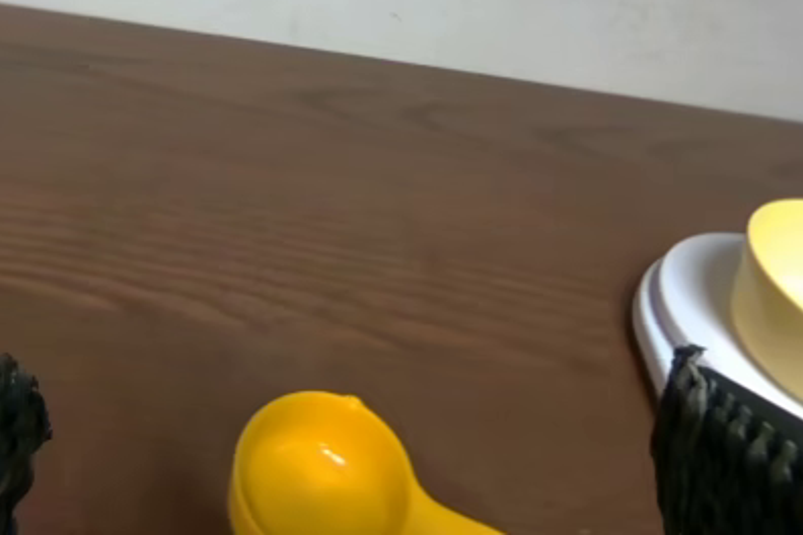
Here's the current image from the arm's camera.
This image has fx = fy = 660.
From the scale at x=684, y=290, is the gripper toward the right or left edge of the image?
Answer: left
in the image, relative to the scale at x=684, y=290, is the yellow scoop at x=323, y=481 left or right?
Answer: left
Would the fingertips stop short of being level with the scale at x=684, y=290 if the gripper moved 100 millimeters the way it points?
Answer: yes
